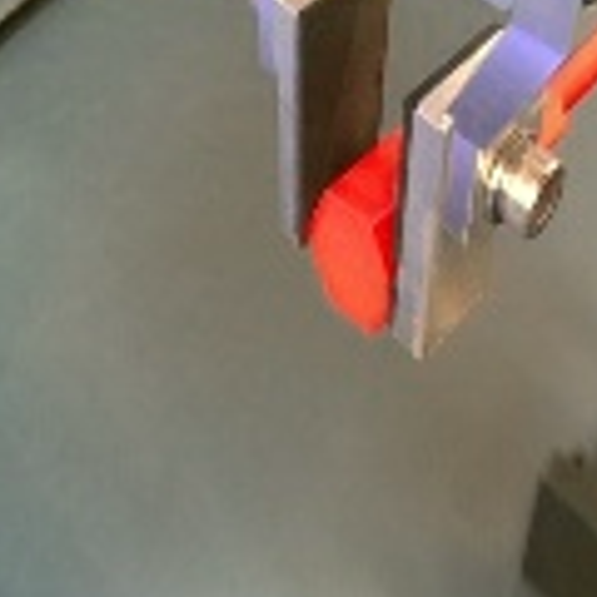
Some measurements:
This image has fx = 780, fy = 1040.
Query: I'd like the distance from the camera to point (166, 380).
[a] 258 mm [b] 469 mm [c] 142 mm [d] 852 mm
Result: a
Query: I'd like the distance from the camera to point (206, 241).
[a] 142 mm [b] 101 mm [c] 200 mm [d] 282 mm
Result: d
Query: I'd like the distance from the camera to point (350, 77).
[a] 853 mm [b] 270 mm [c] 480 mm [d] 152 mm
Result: d
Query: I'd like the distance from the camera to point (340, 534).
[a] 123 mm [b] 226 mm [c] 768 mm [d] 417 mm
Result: b
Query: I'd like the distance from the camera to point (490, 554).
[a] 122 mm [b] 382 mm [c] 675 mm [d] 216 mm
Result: d
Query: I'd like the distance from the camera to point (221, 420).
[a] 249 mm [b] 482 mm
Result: a
